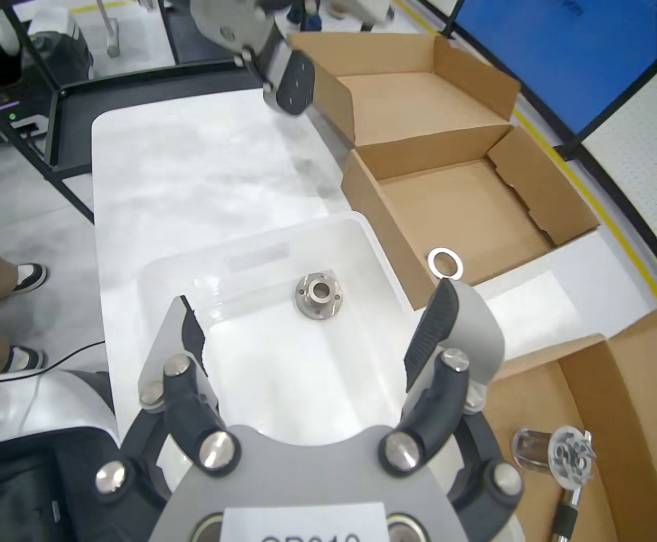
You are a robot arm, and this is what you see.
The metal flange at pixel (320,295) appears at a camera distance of 0.29 metres.
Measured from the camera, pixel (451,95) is 0.41 metres away.
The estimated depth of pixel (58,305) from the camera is 0.83 metres.
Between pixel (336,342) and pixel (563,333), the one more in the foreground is pixel (336,342).
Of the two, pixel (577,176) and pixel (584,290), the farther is pixel (577,176).
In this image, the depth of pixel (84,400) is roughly 0.45 metres.
